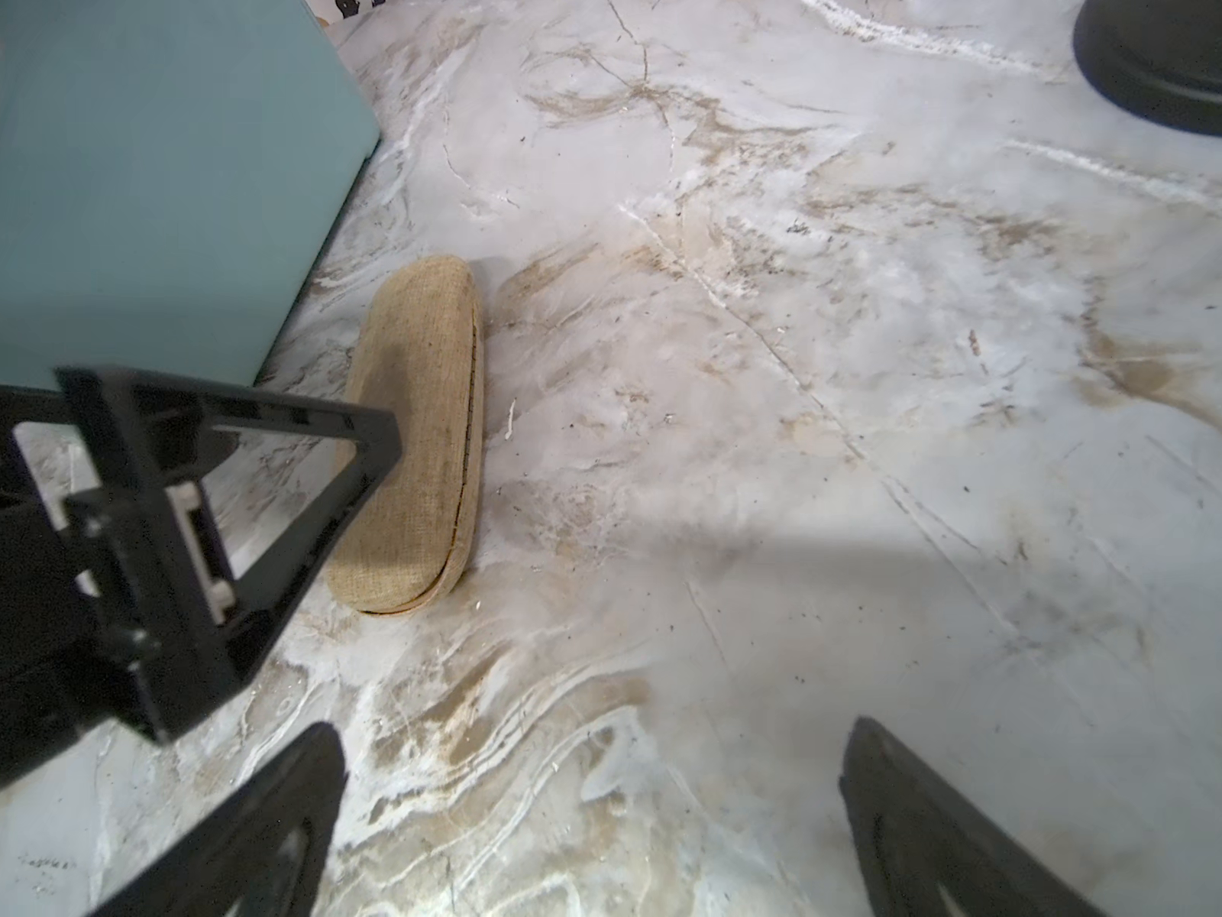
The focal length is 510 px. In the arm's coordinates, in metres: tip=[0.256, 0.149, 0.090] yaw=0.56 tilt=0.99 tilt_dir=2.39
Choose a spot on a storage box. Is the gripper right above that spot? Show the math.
Storage box: pixel (147, 200)
Where the gripper would land: (687, 747)
Offset right in the picture ≈ -0.224 m
Offset up in the picture ≈ 0.217 m
Picture right, in the arm's axes = (cos(yaw), sin(yaw)) = (cos(0.56), sin(0.56)) = (0.847, 0.531)
Picture up, in the arm's axes = (-sin(yaw), cos(yaw)) = (-0.531, 0.847)
Move = offset right * picture right + offset up * picture up = -0.224 * (0.847, 0.531) + 0.217 * (-0.531, 0.847) = (-0.305, 0.065) m
Goal = tip + move = (0.256, 0.149) + (-0.305, 0.065) = (-0.049, 0.214) m
Distance to move = sqrt((-0.305)^2 + 0.065^2) = 0.312 m
Lined up (within 0.02 m)? 0.312 >= 0.02, so no
